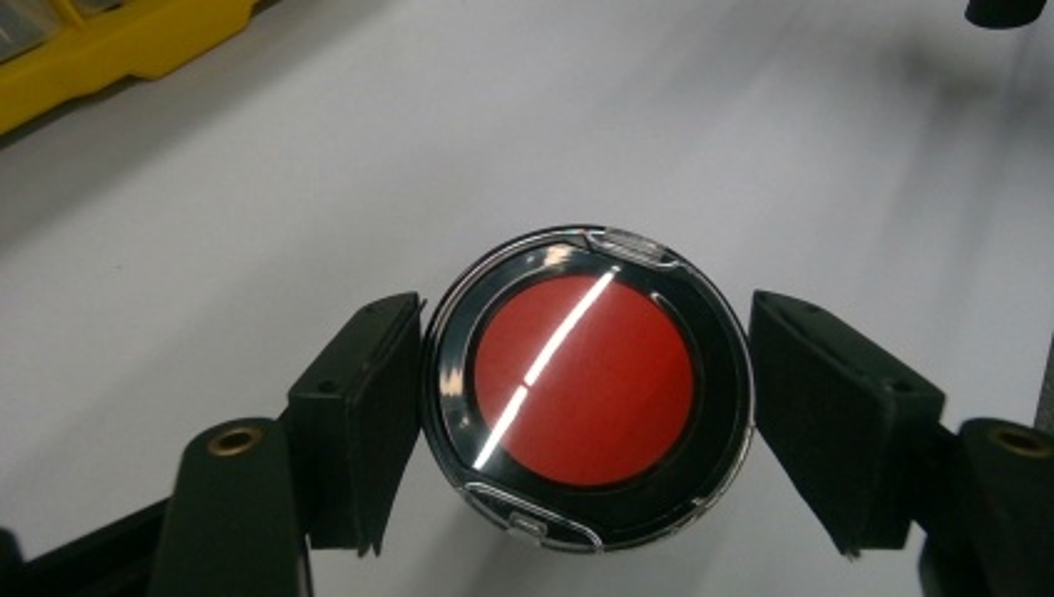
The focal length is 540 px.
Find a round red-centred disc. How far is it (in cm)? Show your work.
Location: (582, 379)
Edges: (536, 285), (632, 477)
Size in the image = √((632 - 536)² + (477 - 285)²) = 215 px
True size ≈ 3.3 cm
Distance from the camera = focal length × true size / size in the image = 540 × 3.3 / 215 = 8.3 cm
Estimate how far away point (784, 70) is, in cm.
25.0
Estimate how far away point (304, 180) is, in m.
0.209
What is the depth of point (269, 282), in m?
0.185
